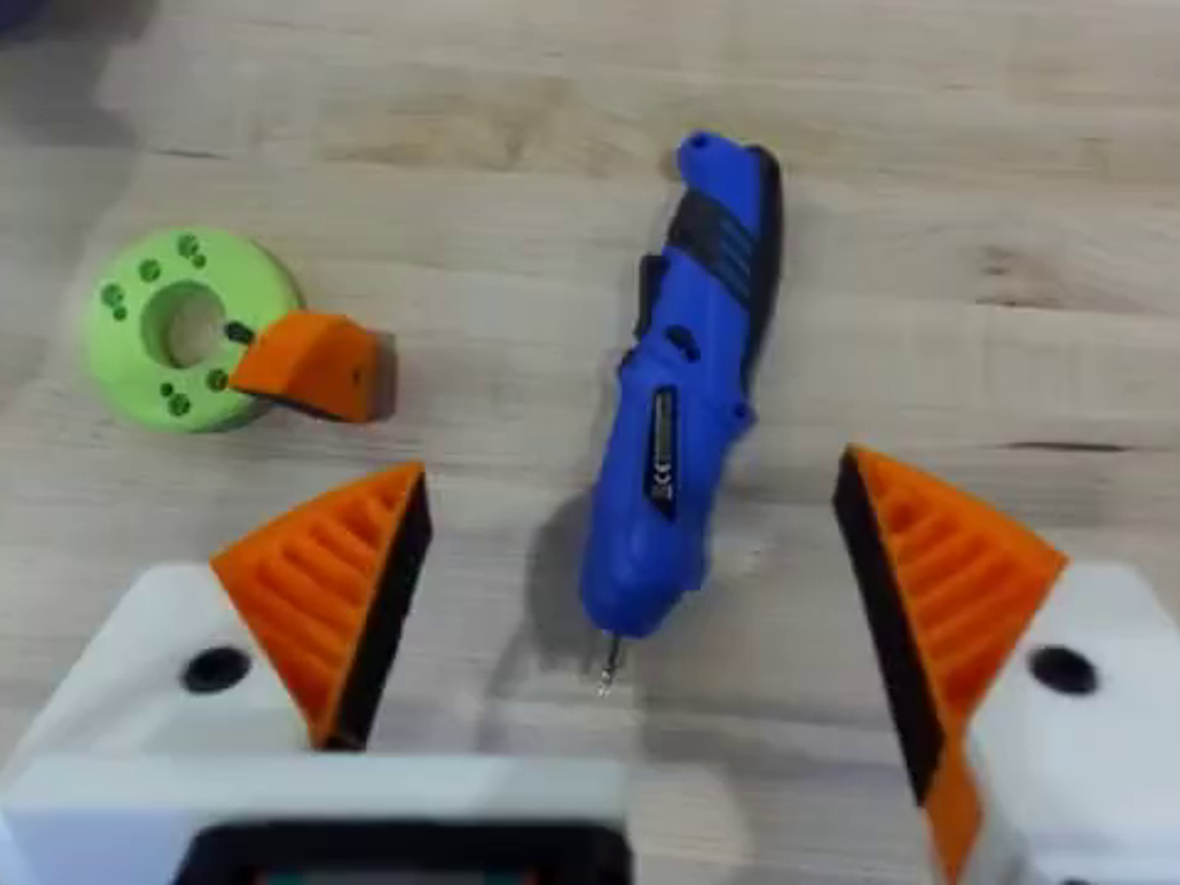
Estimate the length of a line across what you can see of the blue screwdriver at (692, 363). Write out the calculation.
True size ≈ 20.1 cm
Opposite edges: (635, 638), (738, 142)
Apparent size = √((738 − 635)² + (638 − 142)²) = 507 px
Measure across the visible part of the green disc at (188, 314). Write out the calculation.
True size ≈ 8.9 cm
Opposite edges: (142, 423), (224, 231)
Apparent size = √((224 − 142)² + (423 − 231)²) = 209 px
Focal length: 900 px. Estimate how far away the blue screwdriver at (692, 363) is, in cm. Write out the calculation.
Distance from the camera = focal length × true size ÷ apparent size = 900 × 20.1 ÷ 507 = 35.7 cm
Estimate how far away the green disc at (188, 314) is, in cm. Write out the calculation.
Distance from the camera = focal length × true size ÷ apparent size = 900 × 8.9 ÷ 209 = 38.3 cm
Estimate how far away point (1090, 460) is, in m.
0.376
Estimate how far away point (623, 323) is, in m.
0.392
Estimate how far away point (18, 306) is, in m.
0.407
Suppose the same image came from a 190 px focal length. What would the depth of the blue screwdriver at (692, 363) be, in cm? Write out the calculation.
Distance from the camera = focal length × true size ÷ apparent size = 190 × 20.1 ÷ 507 = 7.5 cm
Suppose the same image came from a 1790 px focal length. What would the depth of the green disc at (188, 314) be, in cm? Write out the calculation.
Distance from the camera = focal length × true size ÷ apparent size = 1790 × 8.9 ÷ 209 = 76.2 cm
